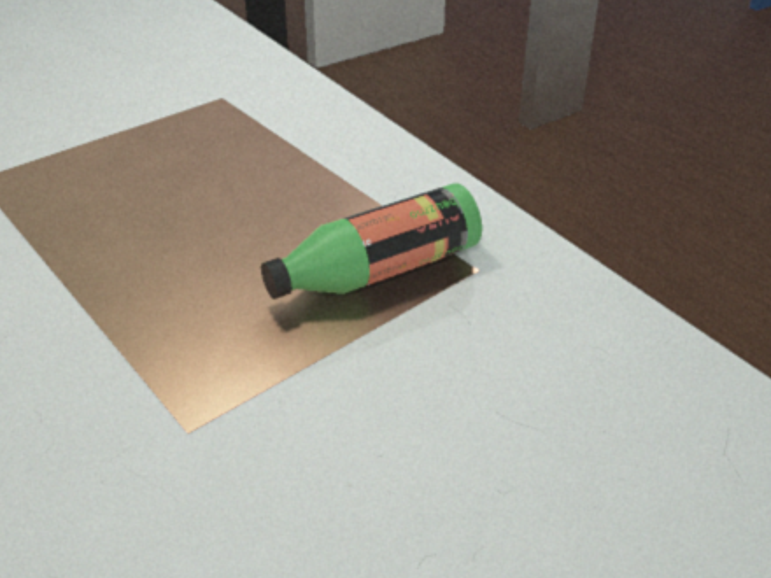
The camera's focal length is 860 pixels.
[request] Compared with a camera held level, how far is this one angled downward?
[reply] 40 deg.
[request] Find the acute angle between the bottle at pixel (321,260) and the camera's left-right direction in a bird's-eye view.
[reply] 30 deg.
